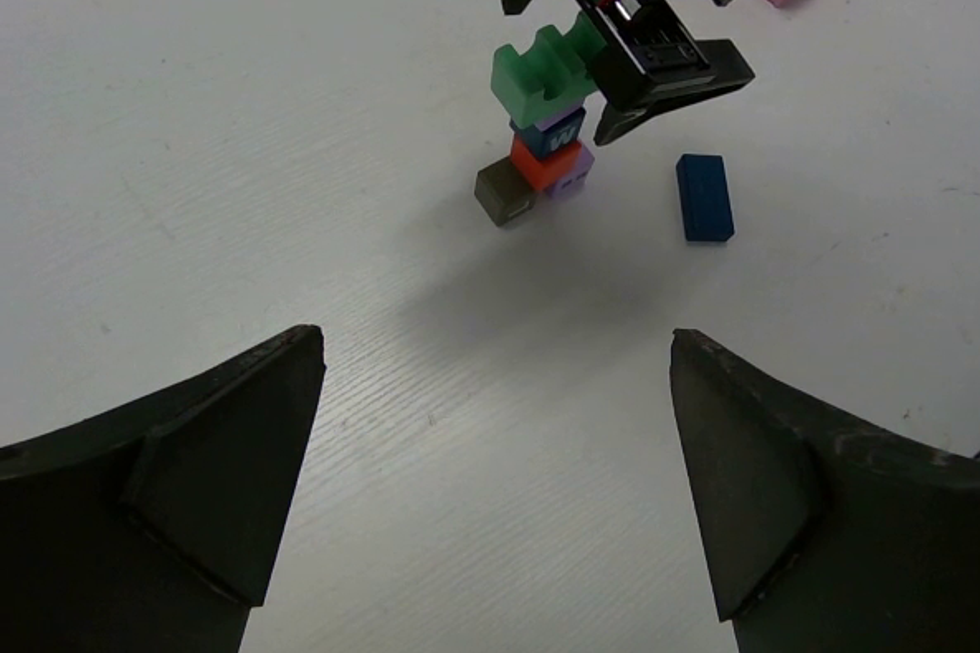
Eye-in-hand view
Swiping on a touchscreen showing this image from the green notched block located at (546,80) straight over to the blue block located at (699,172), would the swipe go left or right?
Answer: right
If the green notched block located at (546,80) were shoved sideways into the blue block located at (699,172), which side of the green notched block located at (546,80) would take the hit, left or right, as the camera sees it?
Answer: right
